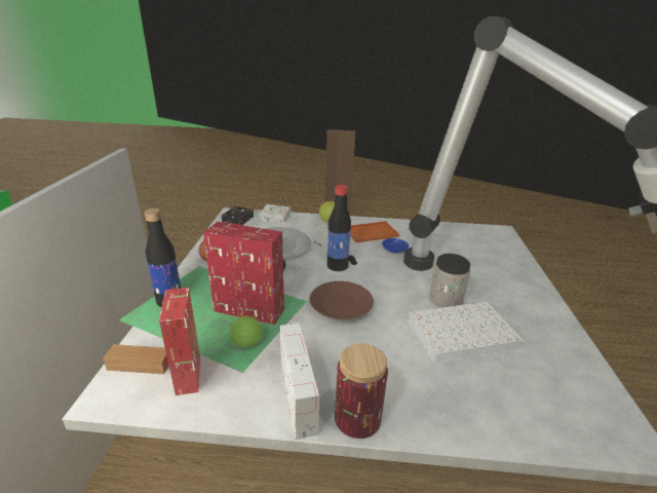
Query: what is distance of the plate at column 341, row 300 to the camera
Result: about 38.7 inches
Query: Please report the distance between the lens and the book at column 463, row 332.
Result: about 34.0 inches
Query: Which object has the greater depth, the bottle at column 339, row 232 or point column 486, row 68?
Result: the bottle at column 339, row 232
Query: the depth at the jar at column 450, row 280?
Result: about 36.5 inches
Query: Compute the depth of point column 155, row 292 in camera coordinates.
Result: about 36.6 inches
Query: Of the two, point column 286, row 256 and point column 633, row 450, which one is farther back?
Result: point column 286, row 256
